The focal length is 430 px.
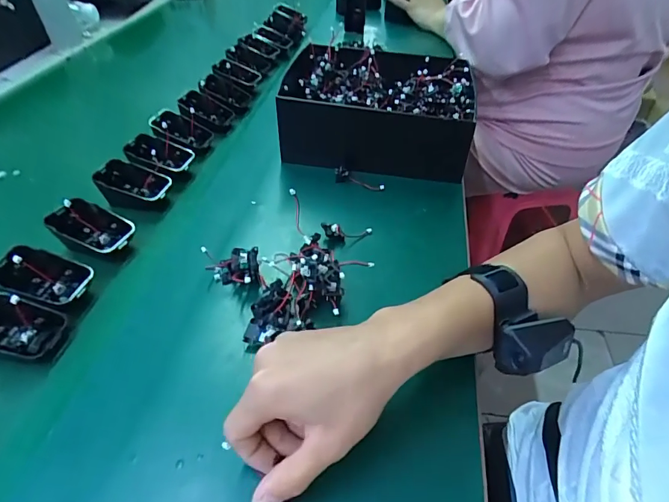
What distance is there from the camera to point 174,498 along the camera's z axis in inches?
11.04

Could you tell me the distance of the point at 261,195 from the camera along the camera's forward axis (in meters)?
0.501

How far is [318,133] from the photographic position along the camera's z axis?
520 mm

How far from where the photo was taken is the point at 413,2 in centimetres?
101.0

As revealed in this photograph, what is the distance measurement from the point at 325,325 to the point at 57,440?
20.5 centimetres

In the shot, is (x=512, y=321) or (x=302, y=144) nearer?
(x=512, y=321)

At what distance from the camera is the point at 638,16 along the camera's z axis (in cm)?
70.8

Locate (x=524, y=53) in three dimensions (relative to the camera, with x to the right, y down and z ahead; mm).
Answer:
(342, -356, 738)

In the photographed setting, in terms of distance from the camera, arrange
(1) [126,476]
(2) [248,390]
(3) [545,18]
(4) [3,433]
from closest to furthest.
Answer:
(2) [248,390], (1) [126,476], (4) [3,433], (3) [545,18]

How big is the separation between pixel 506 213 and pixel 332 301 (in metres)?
0.773

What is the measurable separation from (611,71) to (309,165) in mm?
644

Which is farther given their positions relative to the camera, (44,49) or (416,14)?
(416,14)

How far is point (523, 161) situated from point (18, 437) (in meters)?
0.909

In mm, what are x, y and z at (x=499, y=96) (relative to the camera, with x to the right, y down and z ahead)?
(343, -320, 855)

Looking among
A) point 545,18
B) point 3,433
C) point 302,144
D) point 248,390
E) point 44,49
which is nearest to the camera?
point 248,390

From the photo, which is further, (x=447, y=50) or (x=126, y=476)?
(x=447, y=50)

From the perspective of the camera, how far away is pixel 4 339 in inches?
14.48

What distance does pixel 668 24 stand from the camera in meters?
0.730

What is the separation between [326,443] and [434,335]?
93 millimetres

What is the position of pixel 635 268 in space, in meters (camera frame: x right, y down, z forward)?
(0.217, 0.013, 0.287)

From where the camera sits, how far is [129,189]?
50.4 centimetres

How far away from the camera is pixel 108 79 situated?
995 mm
